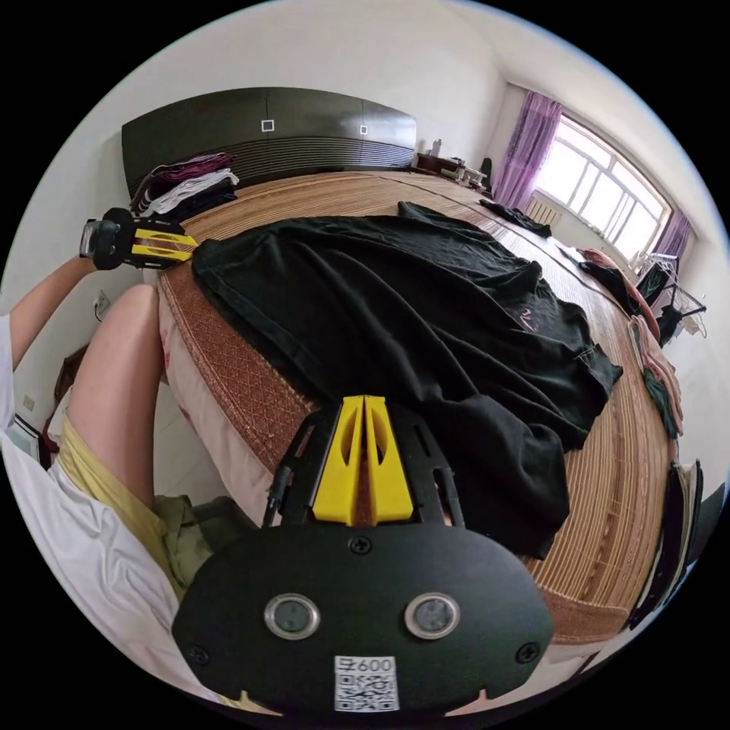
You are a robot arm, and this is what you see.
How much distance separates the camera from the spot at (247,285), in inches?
11.8
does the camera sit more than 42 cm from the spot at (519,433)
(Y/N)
N
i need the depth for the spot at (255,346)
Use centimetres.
24.3
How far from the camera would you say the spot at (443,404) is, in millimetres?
192
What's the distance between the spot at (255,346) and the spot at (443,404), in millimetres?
223
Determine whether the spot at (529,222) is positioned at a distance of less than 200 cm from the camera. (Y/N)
Y
